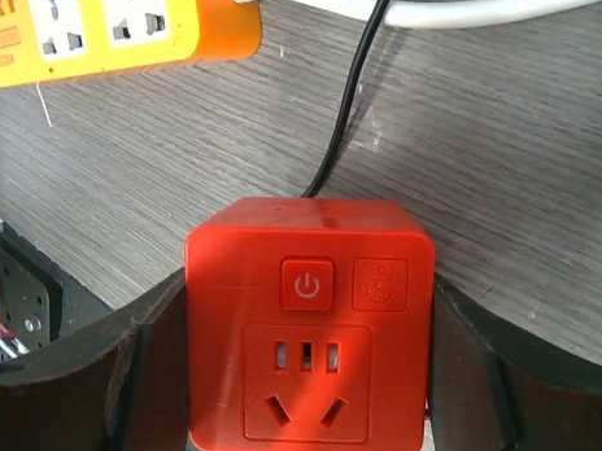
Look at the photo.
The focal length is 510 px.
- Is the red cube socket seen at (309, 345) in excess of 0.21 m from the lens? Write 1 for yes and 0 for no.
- 0
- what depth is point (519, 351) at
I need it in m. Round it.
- 0.08 m
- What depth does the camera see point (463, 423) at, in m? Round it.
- 0.10 m
